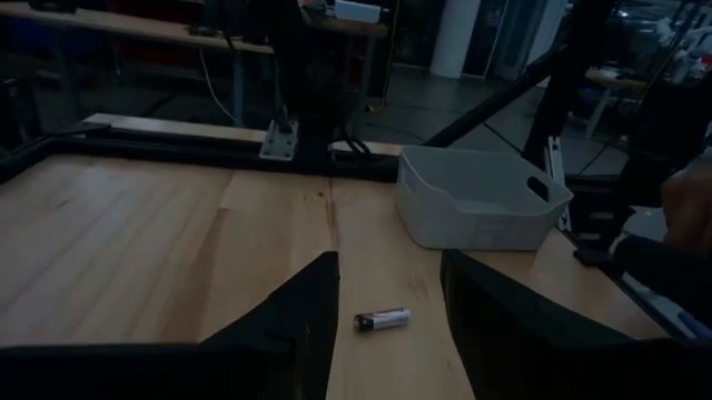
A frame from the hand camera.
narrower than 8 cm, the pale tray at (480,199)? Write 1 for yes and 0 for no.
0
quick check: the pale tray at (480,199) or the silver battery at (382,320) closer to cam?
For the pale tray at (480,199) versus the silver battery at (382,320), closer to the camera is the silver battery.
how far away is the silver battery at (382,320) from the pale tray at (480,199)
Going straight from the pale tray at (480,199) to the silver battery at (382,320) covers 31.1 cm.
